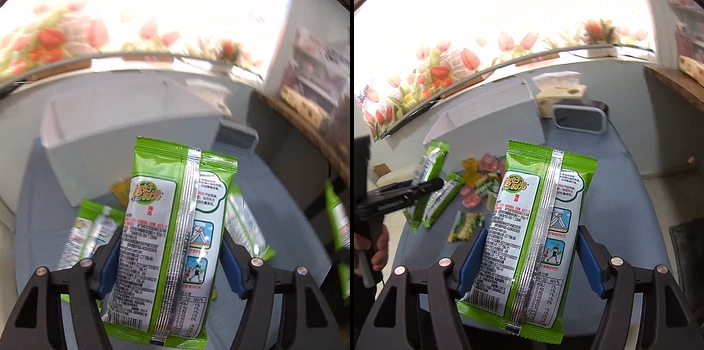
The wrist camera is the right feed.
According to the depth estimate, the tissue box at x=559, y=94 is 40.1 centimeters from the camera.
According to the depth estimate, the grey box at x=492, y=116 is 32.7 centimeters from the camera.
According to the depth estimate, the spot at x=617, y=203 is 23.9 centimeters from the camera.
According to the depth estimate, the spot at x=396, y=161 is 87.6 centimeters from the camera.
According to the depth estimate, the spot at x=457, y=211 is 32.5 centimeters from the camera.
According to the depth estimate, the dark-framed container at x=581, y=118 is 36.2 centimeters from the camera.
